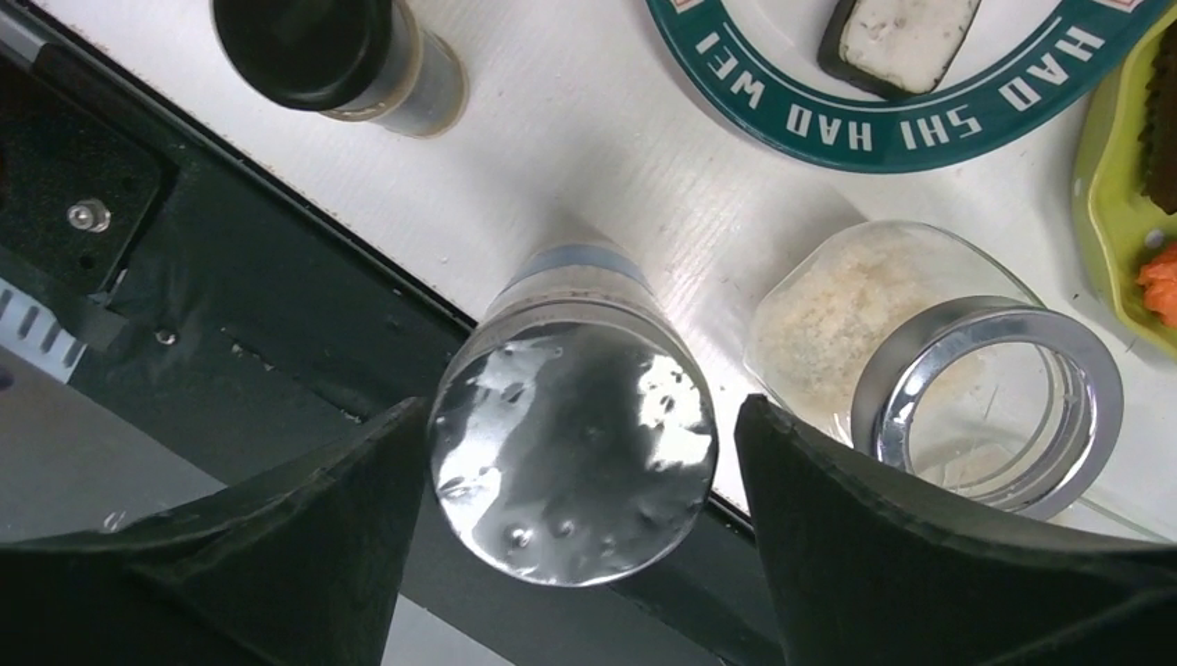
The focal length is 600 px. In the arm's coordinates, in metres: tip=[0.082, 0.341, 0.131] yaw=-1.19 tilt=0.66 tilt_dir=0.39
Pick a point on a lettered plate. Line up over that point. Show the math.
Lettered plate: pixel (1044, 45)
Going straight down, the gripper lands at: (584, 409)
Error right in the picture ≈ 0.171 m
Error up in the picture ≈ 0.107 m
Picture right, in the arm's axes = (cos(yaw), sin(yaw)) = (cos(-1.19), sin(-1.19)) = (0.372, -0.928)
Picture up, in the arm's axes = (-sin(yaw), cos(yaw)) = (0.928, 0.372)
Move = error right × picture right + error up × picture up = 0.171 × (0.372, -0.928) + 0.107 × (0.928, 0.372) = (0.163, -0.119) m
Target = tip + move = (0.082, 0.341) + (0.163, -0.119) = (0.245, 0.222) m
Distance to move = √(0.163² + (-0.119)²) = 0.202 m
Lined up already (within 0.02 m)? 0.202 ≥ 0.02, so no
